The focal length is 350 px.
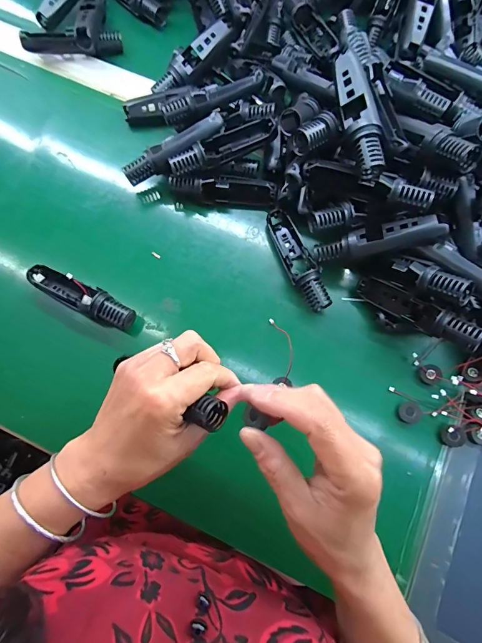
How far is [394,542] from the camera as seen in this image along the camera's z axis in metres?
0.328

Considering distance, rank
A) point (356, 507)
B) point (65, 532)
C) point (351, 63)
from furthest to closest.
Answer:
1. point (351, 63)
2. point (65, 532)
3. point (356, 507)

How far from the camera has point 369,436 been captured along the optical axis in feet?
1.159

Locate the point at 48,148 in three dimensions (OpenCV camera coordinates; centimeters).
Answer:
(-23.6, -21.2, 42.8)

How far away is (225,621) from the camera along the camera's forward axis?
226mm

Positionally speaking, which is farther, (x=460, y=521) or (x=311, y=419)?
(x=460, y=521)

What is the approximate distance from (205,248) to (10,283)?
226mm

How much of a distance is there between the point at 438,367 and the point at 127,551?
32.7 centimetres

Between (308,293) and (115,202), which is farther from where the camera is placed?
(115,202)

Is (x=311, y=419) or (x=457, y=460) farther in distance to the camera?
(x=457, y=460)

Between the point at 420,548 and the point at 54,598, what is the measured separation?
1.004 ft

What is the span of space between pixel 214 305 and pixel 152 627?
26.7cm

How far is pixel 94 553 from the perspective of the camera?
244 millimetres

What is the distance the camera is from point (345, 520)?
211 millimetres

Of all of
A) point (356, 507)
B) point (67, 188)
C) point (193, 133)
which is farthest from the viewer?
point (67, 188)

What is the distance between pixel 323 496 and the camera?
8.63 inches

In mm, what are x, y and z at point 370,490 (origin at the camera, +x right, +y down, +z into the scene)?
(75, 97, 202)

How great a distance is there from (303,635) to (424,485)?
183 mm

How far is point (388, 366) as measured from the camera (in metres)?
0.371

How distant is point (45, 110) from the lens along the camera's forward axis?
451 millimetres

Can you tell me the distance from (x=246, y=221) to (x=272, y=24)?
0.284 metres

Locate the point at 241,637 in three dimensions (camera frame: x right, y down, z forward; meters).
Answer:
(0.001, 0.197, 0.218)

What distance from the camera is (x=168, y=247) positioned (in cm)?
40.1
